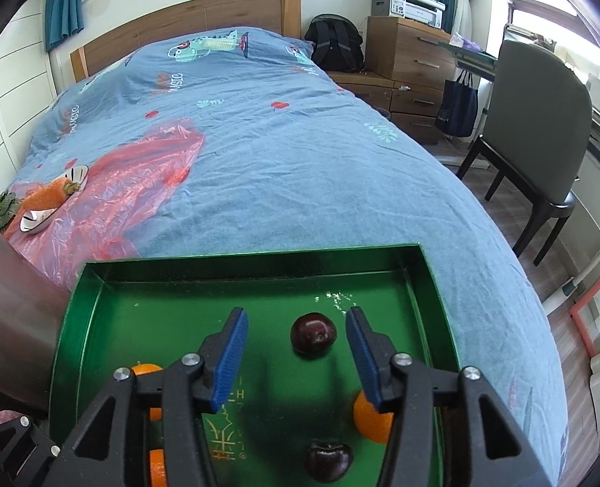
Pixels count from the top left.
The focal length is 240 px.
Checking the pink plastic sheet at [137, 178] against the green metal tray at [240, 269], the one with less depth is the green metal tray.
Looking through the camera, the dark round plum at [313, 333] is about 140 millimetres away.
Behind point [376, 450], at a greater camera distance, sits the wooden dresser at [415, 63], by 906 millimetres.
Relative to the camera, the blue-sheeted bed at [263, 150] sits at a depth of 323 millimetres.
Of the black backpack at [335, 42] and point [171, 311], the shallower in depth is point [171, 311].
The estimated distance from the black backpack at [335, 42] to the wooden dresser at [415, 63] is 474 millimetres.
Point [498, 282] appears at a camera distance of 168 millimetres.
